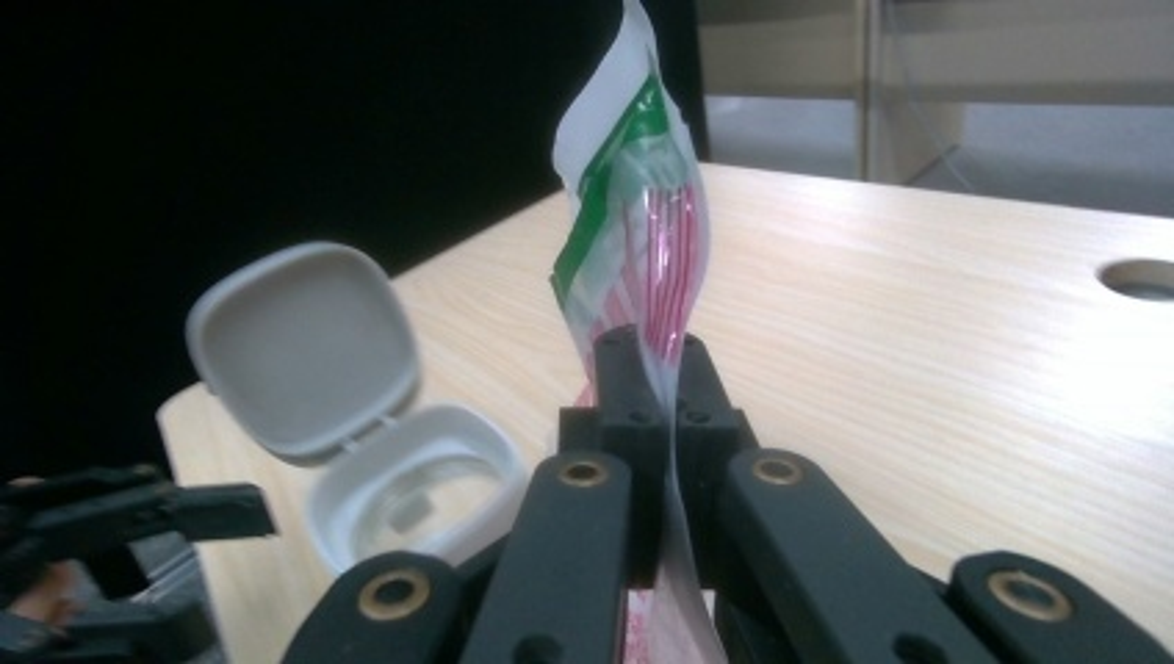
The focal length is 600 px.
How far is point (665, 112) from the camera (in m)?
0.118
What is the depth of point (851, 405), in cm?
33.5
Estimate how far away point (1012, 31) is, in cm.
134.5
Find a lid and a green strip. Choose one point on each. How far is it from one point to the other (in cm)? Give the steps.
Lid: at (300, 333), depth ≈ 22.9 cm
Green strip: at (640, 123), depth ≈ 11.8 cm
Difference in the image plane ≈ 12.7 cm
Depth difference = 22.9 − 11.8 = 11.1 cm
Straight-line distance = √(difference in the image plane² + depth difference²) = √(12.7² + 11.1²) = 16.9 cm
